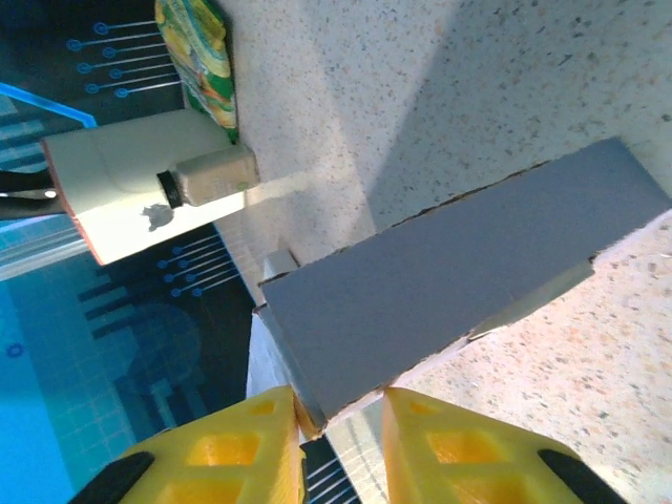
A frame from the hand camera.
What's the depth of the spot at pixel (527, 193) in this frame?
I'd estimate 4.5 inches.
how much farther is the spot at pixel (55, 244) compared to the spot at pixel (282, 204)
Around 14.7 inches, I think.
the box @ (462, 285) further than 2 inches from cam
(Y/N)
Y
Which of the spot at pixel (358, 225) and the spot at pixel (593, 189) is the camera farther from?
The spot at pixel (358, 225) is further away.
Looking at this photo, what's the depth of the spot at pixel (257, 405)?
Close to 3.2 inches.
